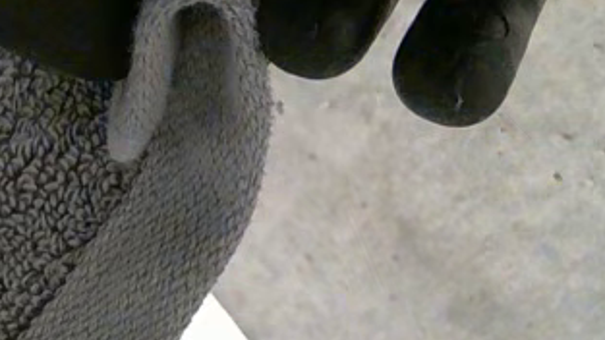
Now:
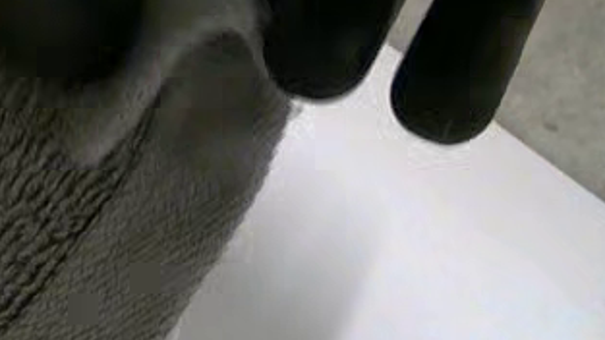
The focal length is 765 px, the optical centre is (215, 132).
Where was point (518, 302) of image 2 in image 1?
out of view
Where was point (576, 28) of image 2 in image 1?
out of view
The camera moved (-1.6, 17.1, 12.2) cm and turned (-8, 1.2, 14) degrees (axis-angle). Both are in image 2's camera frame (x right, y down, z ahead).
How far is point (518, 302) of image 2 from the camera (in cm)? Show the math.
In image 1: out of view, so can't triangulate
Depth ≈ 29.9 cm
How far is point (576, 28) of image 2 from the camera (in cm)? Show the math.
In image 1: out of view, so can't triangulate
Depth ≈ 45.5 cm
